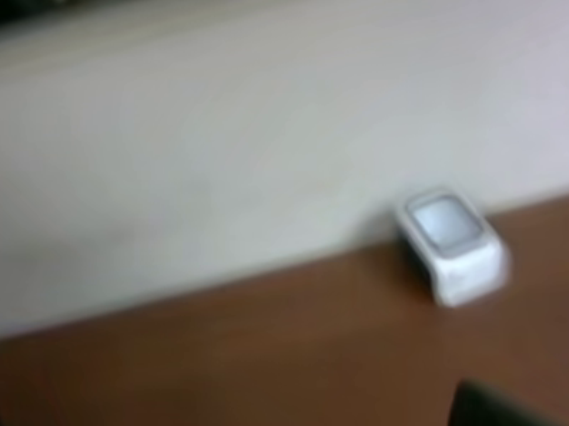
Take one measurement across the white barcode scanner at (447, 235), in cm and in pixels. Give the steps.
Physical span ≈ 14.7 cm
Edge pixels: (424, 194), (483, 295)
Span in the image = √((483 − 424)² + (295 − 194)²) = 117 px
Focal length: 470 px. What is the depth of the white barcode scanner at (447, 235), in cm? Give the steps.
Depth = focal length × physical span ÷ span in the image = 470 × 14.7 ÷ 117 = 59.1 cm
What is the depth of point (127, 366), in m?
0.625
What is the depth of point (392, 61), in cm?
51.7
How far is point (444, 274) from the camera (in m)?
0.551
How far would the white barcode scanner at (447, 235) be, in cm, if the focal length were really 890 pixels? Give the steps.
Depth = focal length × physical span ÷ span in the image = 890 × 14.7 ÷ 117 = 111.8 cm
